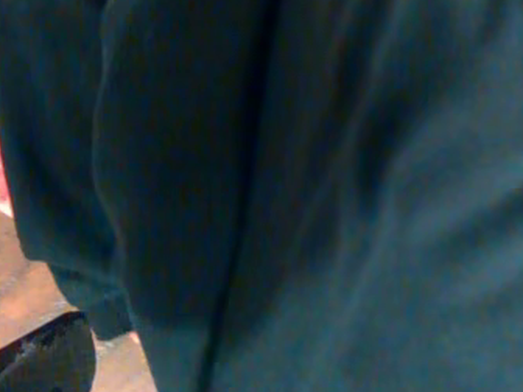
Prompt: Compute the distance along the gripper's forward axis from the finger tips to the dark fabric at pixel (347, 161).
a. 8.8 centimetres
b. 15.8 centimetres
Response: a

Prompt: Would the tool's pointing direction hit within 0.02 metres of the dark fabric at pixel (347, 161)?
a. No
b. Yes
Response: b

